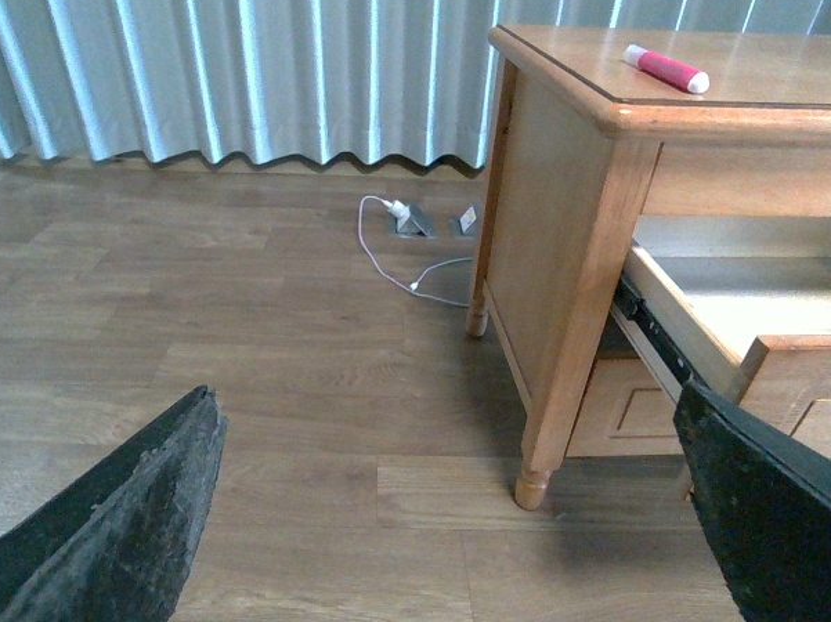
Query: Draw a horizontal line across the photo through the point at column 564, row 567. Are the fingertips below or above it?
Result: Above.
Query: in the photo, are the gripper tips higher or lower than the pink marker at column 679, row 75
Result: Lower.
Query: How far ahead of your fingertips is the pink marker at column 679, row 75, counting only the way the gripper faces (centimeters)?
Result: Roughly 37.1 cm.
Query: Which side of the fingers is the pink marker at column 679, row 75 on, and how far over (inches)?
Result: 8.5 in right.
